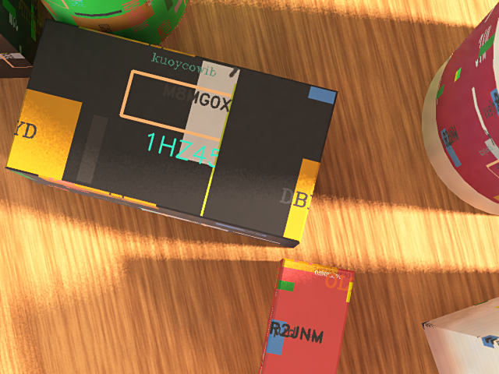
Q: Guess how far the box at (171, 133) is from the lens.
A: 452 mm.
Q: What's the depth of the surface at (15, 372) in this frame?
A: About 517 mm.
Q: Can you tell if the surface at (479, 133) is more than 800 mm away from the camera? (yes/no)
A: no
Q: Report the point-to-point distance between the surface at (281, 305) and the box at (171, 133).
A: About 82 mm apart.
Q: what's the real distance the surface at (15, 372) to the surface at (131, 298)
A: Around 63 mm.
